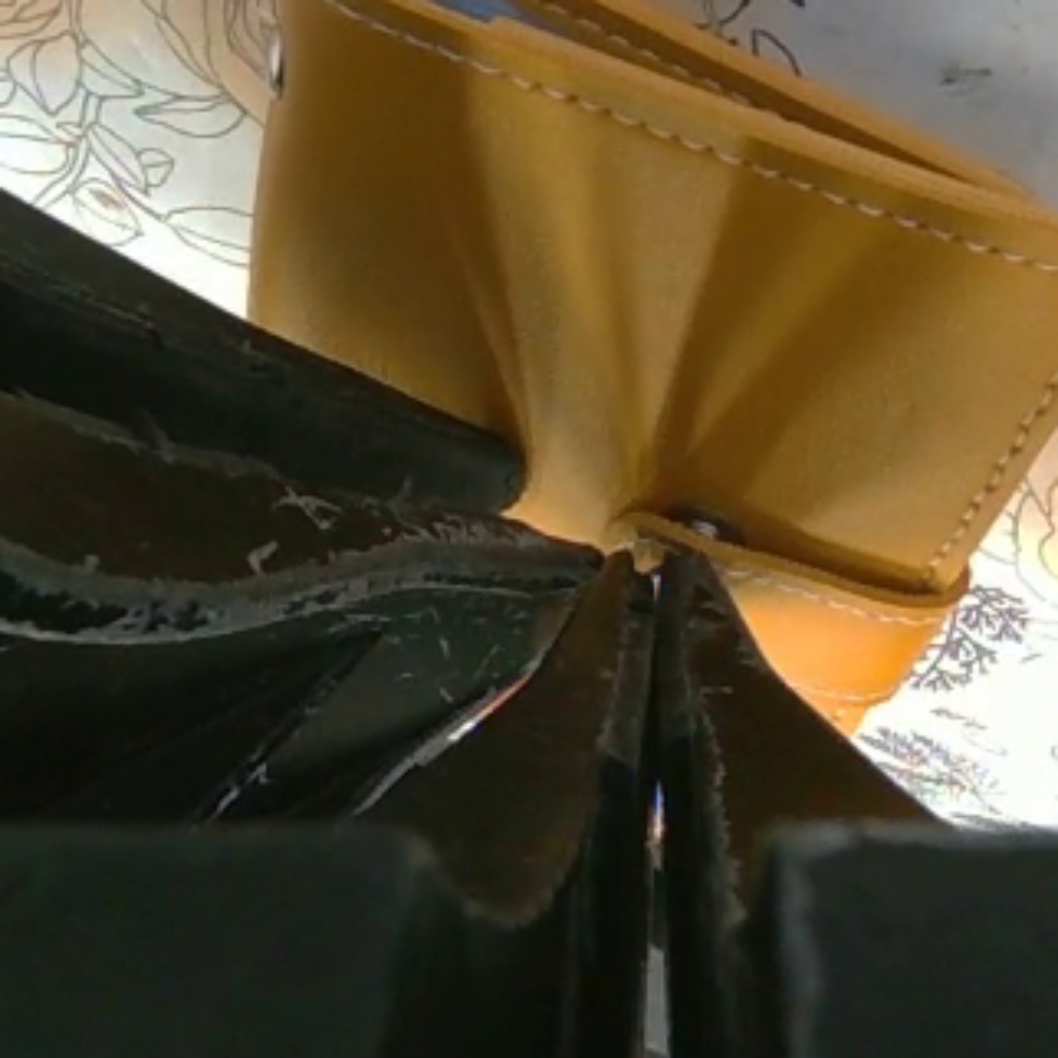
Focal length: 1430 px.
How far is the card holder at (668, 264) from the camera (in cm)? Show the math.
Real span ~ 7.8 cm
Edge pixels: (280, 61), (1010, 497)
Span in the image = sqrt((1010 - 280)**2 + (497 - 61)**2) = 850 px
Depth = focal length * real span / span in the image = 1430 * 7.8 / 850 = 13.1 cm
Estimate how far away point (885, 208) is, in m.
0.115
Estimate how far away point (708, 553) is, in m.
0.144
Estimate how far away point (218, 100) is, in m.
0.151
